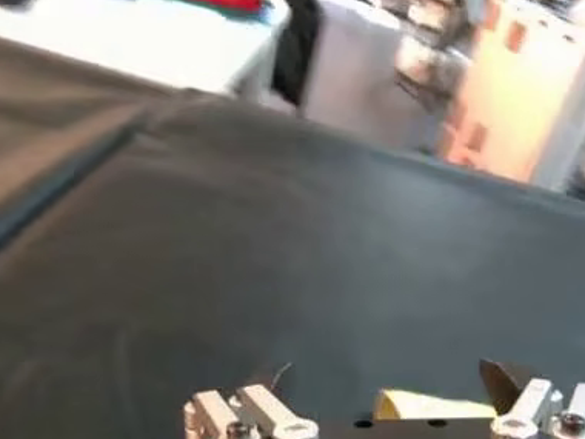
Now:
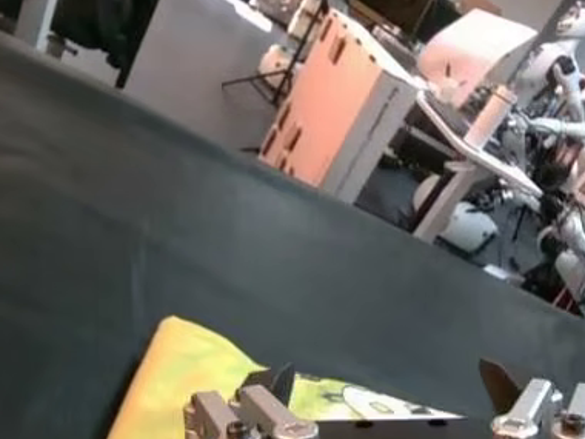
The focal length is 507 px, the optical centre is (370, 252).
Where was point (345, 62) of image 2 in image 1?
[530, 48]
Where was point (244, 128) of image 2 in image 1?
[397, 129]
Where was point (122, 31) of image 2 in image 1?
[296, 71]
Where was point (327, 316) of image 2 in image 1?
out of view
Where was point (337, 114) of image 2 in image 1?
[533, 106]
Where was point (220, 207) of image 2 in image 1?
[553, 257]
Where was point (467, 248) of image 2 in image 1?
out of view
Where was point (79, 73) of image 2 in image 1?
[373, 143]
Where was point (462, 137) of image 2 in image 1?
out of view
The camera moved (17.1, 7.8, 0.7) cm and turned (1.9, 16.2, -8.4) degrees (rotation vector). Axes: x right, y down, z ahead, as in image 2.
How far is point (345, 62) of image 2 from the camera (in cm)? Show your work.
In image 1: (530, 48)
Lens distortion: small
With the camera's turn undone = (530, 48) rotated by (-1.9, -16.2, 8.4) degrees = (406, 91)
Parallax in x = 406 − 345 = 61 px
Pixels from centre = 406 − 370 = 36 px
Depth = (focal length × move right − pixels from centre × move ahead) ÷ parallax = (507 × 17.1 − 36 × 0.7) ÷ 61 = (8669.7 − 25.2) ÷ 61 = 8644.5 ÷ 61 = 141.7 cm
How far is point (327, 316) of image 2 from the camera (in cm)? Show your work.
In image 1: out of view, so can't triangulate
Estimated depth ≈ 44.5 cm
